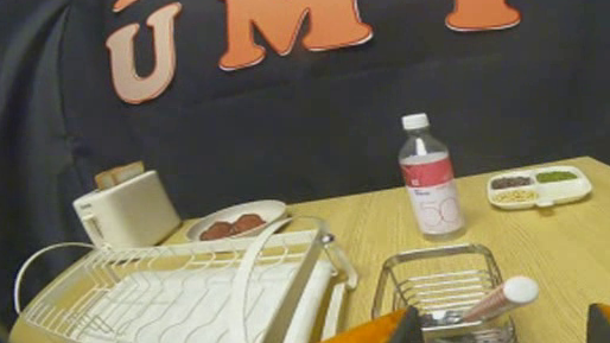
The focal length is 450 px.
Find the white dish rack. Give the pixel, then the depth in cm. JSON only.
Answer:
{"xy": [185, 302], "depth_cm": 46.2}

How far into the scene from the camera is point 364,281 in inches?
17.12

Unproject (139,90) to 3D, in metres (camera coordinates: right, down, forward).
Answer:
(-0.423, -0.207, 0.933)

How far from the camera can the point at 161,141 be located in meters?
0.936

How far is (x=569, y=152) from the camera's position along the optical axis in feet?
2.325

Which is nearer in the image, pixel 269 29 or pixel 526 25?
pixel 526 25

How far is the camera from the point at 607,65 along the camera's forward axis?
0.657m

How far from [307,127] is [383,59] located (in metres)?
0.188

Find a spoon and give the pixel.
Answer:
(494, 299)

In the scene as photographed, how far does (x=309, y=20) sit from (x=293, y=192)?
33.9 centimetres

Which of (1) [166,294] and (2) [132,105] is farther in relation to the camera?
(2) [132,105]

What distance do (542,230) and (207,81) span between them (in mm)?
707

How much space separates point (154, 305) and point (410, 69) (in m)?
0.578

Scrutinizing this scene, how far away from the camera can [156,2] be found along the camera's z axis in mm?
887

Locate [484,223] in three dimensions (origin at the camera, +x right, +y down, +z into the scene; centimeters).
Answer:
(22.3, 6.4, 51.2)

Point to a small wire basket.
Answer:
(449, 313)

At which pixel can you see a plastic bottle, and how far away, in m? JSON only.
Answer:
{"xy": [430, 177], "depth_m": 0.503}

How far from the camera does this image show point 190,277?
1.764ft

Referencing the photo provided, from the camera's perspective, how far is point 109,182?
76.8 cm

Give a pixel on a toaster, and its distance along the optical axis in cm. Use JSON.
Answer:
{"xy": [126, 207], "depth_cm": 72.8}

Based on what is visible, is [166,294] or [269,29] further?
[269,29]

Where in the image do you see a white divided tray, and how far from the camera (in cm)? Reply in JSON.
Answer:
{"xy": [539, 186], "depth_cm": 51.6}

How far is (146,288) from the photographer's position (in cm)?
54.7
